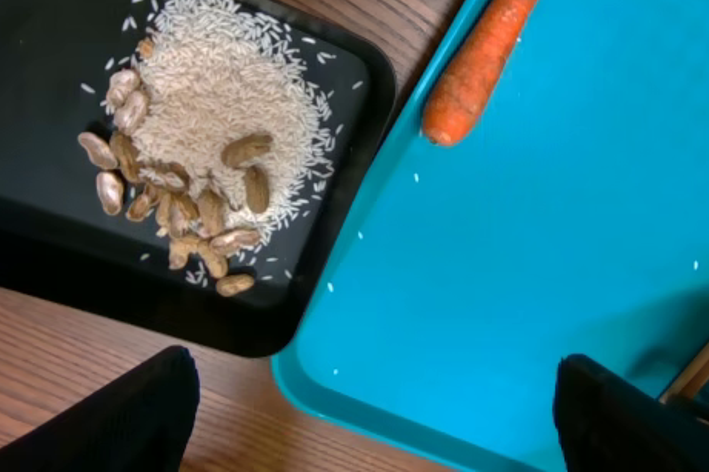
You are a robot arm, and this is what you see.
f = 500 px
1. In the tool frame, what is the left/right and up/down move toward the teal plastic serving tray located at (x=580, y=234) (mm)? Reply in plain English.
To center the teal plastic serving tray located at (x=580, y=234) on the tool axis, the gripper moves 129 millimeters to the right and 89 millimeters down.
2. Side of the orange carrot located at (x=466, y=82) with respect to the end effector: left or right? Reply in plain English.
In this image, the orange carrot located at (x=466, y=82) sits on the gripper's right.
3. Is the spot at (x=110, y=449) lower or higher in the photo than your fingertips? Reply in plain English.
The spot at (x=110, y=449) is lower in the photo.
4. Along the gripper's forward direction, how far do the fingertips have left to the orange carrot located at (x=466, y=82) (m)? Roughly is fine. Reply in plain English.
The remaining forward travel before the fingers are even with the orange carrot located at (x=466, y=82) is 0.19 meters.
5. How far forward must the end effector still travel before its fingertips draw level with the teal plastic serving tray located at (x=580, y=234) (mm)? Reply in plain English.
The approach depth from the fingertips to the teal plastic serving tray located at (x=580, y=234) is about 203 millimeters.
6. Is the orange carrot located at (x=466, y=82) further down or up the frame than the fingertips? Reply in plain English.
The orange carrot located at (x=466, y=82) is further up in the frame.
